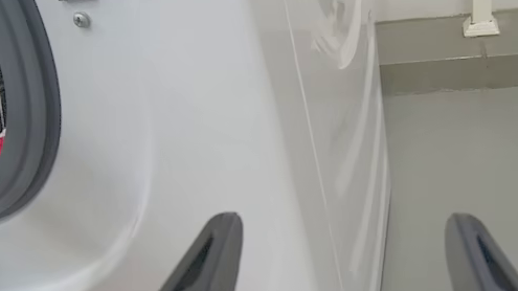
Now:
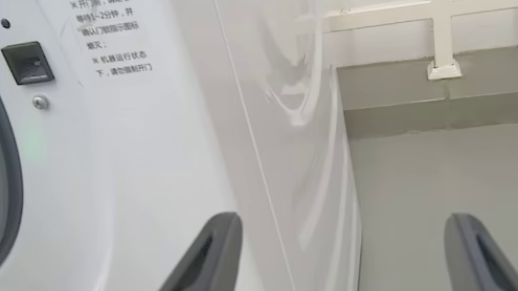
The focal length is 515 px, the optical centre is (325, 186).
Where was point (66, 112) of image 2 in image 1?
[108, 30]
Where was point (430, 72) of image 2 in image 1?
[466, 29]
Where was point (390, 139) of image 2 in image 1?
[422, 97]
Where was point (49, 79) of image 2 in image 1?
out of view
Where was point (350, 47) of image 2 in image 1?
[384, 1]
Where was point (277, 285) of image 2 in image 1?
[316, 225]
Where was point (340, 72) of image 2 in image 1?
[376, 25]
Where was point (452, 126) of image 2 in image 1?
[486, 85]
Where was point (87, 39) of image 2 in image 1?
out of view
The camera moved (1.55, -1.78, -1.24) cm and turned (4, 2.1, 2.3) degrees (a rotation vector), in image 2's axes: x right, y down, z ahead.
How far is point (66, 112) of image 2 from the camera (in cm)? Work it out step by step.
Same point in image 1: (108, 30)
Lens distortion: small
With the camera's turn undone = (108, 30) rotated by (-4, -2.1, -2.3) degrees = (84, 75)
Parallax in y = 75 - 112 = -37 px
Pixels from centre = 75 - 186 = -111 px
Depth = (focal length · move down - pixels from centre · move ahead) / parallax = (515 · (-1.78) - (-111) · (-1.24)) / (-37) = (-916.7 - 137.64) / (-37) = -1054.34 / (-37) = 28.5 cm
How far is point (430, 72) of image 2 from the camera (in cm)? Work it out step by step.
Same point in image 1: (466, 29)
Lens distortion: small
With the camera's turn undone = (466, 29) rotated by (-4, -2.1, -2.3) degrees = (438, 64)
Parallax in x = 438 - 430 = 8 px, too small to triangulate
Estimated depth ≈ 118.5 cm
